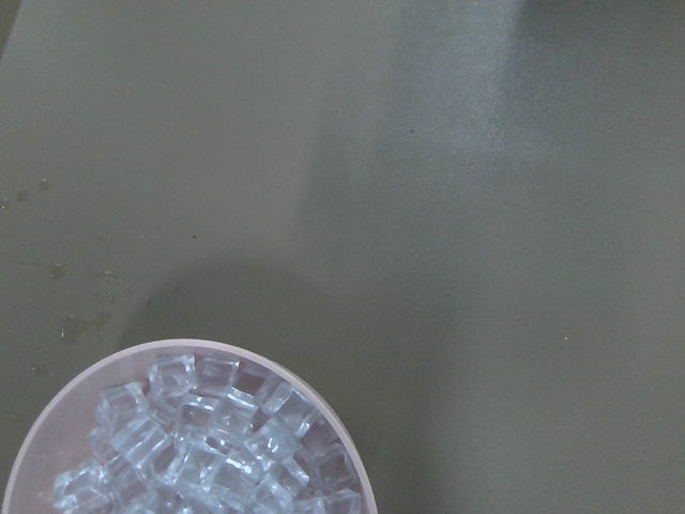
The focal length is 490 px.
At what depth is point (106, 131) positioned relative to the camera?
382mm

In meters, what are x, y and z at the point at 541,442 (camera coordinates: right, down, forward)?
(0.125, 0.119, 0.314)

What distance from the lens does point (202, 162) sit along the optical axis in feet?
1.205

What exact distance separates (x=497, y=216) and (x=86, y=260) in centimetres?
30.2

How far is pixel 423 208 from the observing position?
34.0 centimetres

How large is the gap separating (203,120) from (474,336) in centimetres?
25.0

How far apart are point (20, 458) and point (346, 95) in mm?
298

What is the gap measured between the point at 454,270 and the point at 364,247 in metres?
0.063

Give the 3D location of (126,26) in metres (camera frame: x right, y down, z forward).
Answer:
(-0.171, -0.181, 0.389)

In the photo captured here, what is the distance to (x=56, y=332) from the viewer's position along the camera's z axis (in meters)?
0.371

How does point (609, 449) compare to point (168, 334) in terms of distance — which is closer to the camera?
point (609, 449)

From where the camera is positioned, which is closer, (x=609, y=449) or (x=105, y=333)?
(x=609, y=449)

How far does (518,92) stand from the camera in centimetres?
33.9

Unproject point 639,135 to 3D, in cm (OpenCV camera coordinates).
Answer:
(19.4, -7.9, 32.4)

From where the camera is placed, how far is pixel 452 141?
0.342 m

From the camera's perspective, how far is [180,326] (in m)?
0.357

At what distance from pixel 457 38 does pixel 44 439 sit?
361 millimetres

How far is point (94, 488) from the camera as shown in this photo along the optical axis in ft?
0.944

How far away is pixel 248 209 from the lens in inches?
14.11

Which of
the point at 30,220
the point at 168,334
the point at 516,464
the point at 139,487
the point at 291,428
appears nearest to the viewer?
the point at 291,428

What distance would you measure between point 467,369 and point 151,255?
0.239 metres

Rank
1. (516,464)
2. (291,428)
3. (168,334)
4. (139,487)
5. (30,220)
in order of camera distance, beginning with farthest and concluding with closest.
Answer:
(30,220), (168,334), (516,464), (139,487), (291,428)

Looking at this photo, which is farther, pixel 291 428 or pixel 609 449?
pixel 609 449
